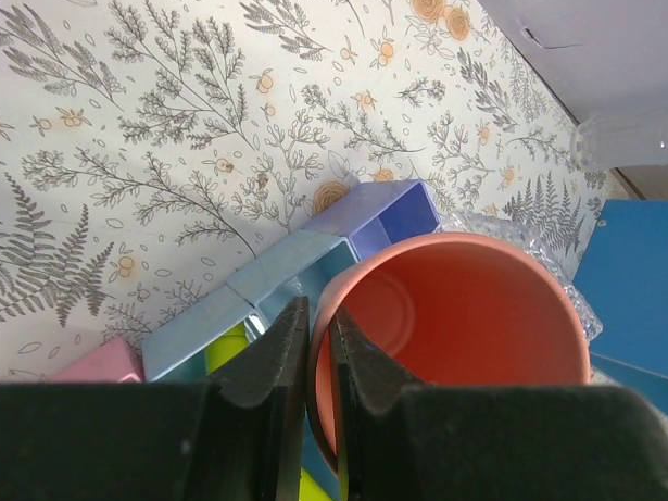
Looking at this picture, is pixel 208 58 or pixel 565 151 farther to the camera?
pixel 565 151

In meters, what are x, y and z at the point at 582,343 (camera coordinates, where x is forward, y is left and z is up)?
(0.132, -0.077, -0.029)

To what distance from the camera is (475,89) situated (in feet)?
1.373

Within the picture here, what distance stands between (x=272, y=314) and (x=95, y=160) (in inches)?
6.34

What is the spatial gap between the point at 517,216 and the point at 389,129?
199 millimetres

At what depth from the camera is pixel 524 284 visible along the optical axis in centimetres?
14.2

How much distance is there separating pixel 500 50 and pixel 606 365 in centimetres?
46.1

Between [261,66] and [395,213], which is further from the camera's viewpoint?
[395,213]

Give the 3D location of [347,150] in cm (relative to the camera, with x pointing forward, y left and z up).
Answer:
(35.4, -1.1, 8.2)

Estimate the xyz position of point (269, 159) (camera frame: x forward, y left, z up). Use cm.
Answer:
(32.1, 4.8, 6.9)

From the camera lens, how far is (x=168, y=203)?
28.8 centimetres

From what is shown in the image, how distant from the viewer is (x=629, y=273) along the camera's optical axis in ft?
1.648

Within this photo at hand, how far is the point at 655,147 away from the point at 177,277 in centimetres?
48.9

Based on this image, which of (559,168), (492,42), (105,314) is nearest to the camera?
(105,314)

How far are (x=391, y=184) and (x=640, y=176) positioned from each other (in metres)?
0.444

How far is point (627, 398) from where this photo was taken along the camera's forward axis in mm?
34

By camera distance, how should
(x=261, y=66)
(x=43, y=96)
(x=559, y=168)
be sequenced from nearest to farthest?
1. (x=43, y=96)
2. (x=261, y=66)
3. (x=559, y=168)

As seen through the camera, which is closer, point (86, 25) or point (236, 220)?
point (86, 25)

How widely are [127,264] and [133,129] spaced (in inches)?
3.46

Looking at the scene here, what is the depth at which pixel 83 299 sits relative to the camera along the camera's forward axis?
0.269 m

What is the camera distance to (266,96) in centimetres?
31.3

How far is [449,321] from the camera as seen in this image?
0.615ft

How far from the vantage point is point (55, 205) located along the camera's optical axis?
0.835 ft
